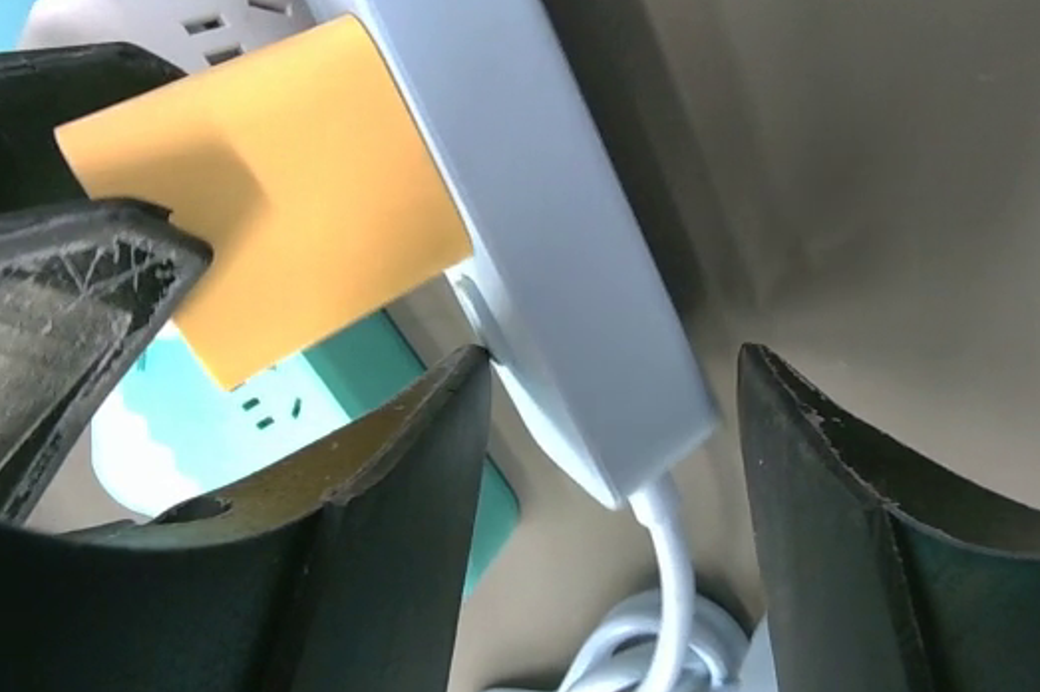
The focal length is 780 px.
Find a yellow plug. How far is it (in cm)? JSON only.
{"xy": [285, 154], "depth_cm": 10.8}
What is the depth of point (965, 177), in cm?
12.3
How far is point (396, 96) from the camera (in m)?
0.113
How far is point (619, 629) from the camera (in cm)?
20.6
